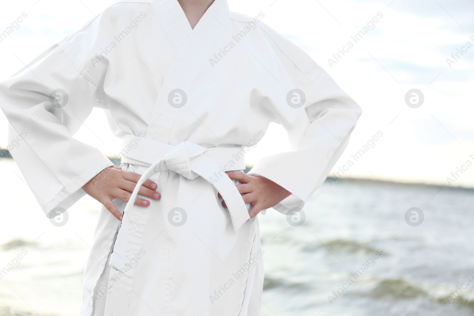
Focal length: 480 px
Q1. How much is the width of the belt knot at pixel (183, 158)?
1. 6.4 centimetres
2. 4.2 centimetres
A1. 1

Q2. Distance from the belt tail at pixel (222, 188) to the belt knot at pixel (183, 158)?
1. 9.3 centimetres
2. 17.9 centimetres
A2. 1

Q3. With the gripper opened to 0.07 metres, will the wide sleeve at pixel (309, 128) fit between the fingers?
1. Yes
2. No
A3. 2

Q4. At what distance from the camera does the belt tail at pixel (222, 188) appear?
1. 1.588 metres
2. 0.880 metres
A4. 2

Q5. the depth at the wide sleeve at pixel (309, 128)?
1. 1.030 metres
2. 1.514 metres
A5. 1

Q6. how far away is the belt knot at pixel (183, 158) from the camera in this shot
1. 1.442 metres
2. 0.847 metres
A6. 2

